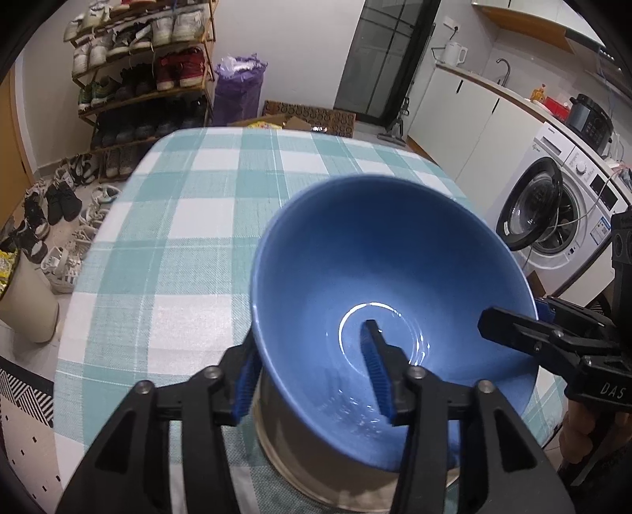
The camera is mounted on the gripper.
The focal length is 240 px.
From the viewpoint of this photo, the spot at x=416, y=253 is 17 cm away.
The spot at x=386, y=111 lies at roughly 175 cm from the camera.
A straight line from the spot at x=367, y=63 to the checked table at x=177, y=222 would be 196 cm long.
